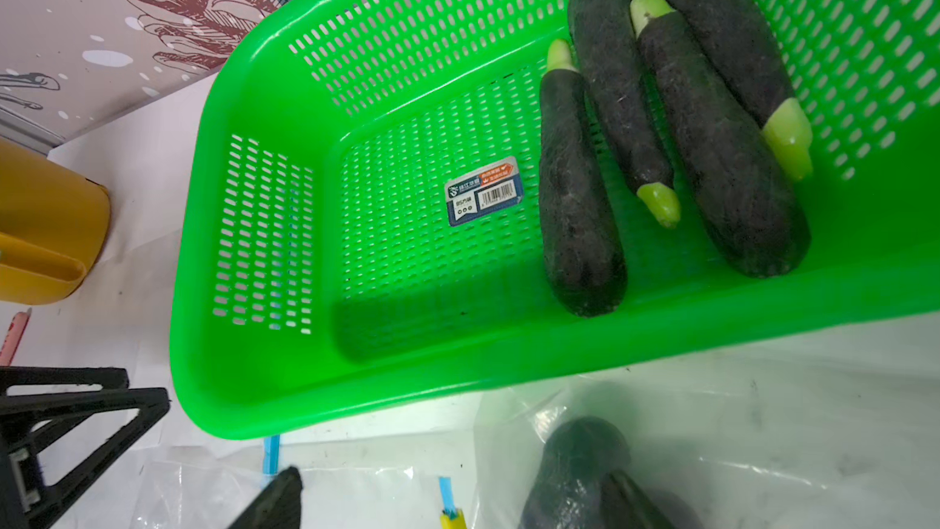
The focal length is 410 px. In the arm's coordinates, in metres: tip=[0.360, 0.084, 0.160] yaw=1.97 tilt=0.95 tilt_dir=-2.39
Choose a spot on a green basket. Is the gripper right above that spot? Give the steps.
Green basket: pixel (346, 306)
Spot straight below the gripper: (556, 469)
Gap right in the picture ≈ -0.153 m
Gap up in the picture ≈ 0.097 m
Picture right, in the arm's axes = (cos(yaw), sin(yaw)) = (cos(1.97), sin(1.97)) = (-0.389, 0.921)
Picture up, in the arm's axes = (-sin(yaw), cos(yaw)) = (-0.921, -0.389)
Move = gap right × picture right + gap up × picture up = -0.153 × (-0.389, 0.921) + 0.097 × (-0.921, -0.389) = (-0.030, -0.179) m
New position = tip + move = (0.360, 0.084) + (-0.030, -0.179) = (0.330, -0.095) m
Length of the move = √((-0.030)² + (-0.179)²) = 0.181 m
Lined up (within 0.02 m)? 0.181 ≥ 0.02, so no
